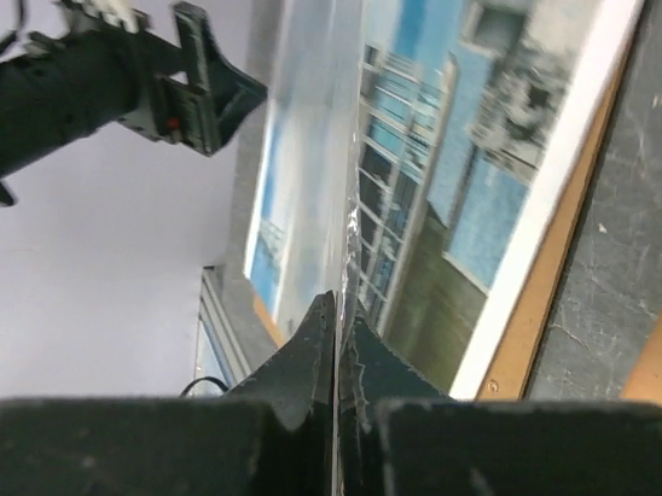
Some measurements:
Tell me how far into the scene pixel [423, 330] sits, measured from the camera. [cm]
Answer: 25.8 cm
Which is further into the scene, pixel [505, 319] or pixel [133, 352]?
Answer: Pixel [133, 352]
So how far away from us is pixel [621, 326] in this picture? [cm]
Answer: 16.5 cm
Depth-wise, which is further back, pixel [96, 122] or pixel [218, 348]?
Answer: Pixel [218, 348]
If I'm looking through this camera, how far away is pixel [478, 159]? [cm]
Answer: 22.0 cm
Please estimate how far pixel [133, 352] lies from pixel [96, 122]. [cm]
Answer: 45.6 cm
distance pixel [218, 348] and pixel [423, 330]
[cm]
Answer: 41.8 cm
